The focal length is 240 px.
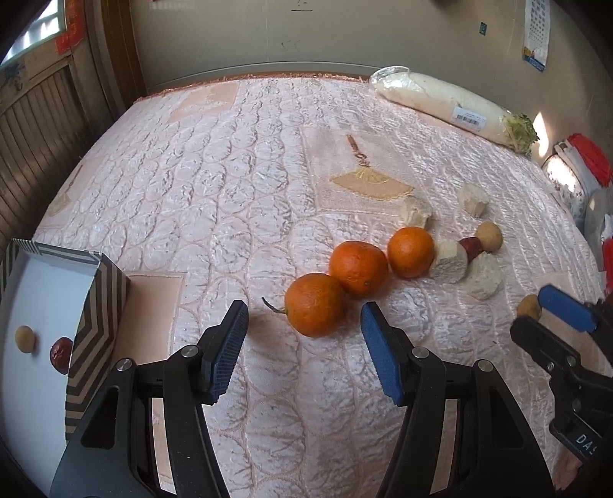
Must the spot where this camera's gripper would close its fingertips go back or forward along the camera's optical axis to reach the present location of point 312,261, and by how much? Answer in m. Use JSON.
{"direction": "forward", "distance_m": 0.020}

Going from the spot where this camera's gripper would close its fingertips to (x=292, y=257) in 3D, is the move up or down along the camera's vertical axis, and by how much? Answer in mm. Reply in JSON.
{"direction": "up", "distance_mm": 30}

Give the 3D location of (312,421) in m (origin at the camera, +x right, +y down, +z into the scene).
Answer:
(0.005, 0.088, 0.099)

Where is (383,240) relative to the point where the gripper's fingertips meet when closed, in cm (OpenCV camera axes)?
(5.8, -4.2, 3.2)

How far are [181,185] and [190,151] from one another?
5.9 cm

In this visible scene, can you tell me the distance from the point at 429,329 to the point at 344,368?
0.059m

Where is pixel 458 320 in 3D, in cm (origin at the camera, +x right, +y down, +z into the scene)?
(10.4, 4.7, 12.8)

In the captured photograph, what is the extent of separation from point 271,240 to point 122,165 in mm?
233

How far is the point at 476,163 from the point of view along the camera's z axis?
0.236 meters

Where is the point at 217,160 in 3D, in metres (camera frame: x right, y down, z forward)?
(-0.084, -0.088, 0.209)

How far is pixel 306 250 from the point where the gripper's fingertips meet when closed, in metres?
0.042

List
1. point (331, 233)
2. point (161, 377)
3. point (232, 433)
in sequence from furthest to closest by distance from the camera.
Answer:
point (331, 233) > point (232, 433) > point (161, 377)

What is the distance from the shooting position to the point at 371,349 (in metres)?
0.101

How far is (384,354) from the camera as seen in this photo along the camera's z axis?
8.2 centimetres

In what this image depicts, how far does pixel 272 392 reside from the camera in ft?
0.350

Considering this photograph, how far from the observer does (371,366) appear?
11.5cm

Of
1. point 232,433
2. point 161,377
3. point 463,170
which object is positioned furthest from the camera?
point 463,170

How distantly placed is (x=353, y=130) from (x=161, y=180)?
218 mm

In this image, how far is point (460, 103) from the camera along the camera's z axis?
0.250 m

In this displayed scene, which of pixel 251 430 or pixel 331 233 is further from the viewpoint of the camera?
pixel 331 233

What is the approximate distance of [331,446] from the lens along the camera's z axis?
0.296ft

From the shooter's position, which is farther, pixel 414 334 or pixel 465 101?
pixel 465 101

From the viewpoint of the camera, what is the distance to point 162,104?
0.319 m

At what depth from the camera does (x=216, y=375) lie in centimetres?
7.0

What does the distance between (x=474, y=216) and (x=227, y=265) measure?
0.221 metres

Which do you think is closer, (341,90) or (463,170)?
(463,170)

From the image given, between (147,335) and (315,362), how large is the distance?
104mm
